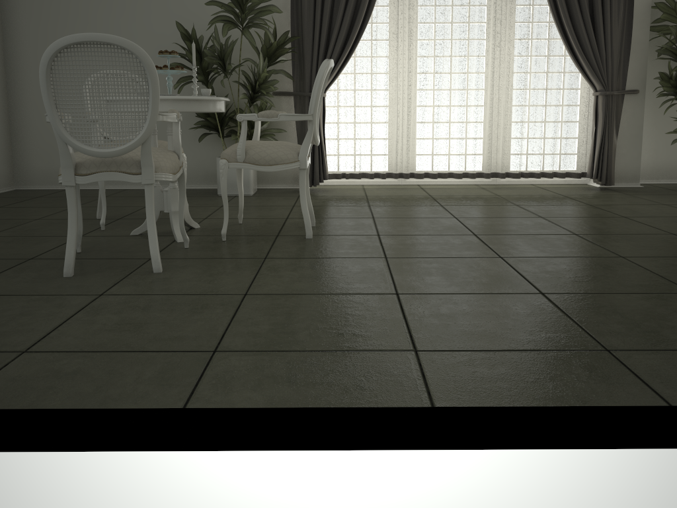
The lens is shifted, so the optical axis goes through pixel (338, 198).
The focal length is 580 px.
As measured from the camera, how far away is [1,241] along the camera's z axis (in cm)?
343

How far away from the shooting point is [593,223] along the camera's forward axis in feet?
12.9

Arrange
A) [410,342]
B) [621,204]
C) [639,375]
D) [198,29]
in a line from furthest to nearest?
[198,29] > [621,204] > [410,342] > [639,375]

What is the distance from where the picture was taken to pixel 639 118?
587 centimetres

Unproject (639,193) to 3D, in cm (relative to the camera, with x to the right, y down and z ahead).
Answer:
(280, -5, 543)

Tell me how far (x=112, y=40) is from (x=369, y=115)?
3650mm

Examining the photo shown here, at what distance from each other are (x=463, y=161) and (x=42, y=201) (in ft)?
12.9

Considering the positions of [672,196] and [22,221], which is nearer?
[22,221]

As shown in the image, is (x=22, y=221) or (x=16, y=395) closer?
(x=16, y=395)

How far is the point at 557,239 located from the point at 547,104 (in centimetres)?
282

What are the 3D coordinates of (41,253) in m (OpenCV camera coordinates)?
(-1.59, 0.29, 3.12)

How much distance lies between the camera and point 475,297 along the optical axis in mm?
2305

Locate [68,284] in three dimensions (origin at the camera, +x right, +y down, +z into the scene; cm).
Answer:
(-116, 37, 252)

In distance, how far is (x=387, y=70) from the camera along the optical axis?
5715 mm

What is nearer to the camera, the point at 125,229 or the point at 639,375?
the point at 639,375

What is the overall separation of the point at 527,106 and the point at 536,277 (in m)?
3.63

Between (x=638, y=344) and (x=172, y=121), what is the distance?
6.93 feet

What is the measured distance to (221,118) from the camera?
18.2ft

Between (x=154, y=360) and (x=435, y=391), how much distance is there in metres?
0.82

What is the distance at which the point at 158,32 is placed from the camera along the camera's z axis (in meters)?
5.78

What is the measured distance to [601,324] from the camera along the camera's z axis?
2003mm

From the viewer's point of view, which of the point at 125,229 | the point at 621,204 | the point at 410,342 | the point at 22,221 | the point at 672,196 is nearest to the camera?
the point at 410,342

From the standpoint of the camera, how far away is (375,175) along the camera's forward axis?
5.94 metres
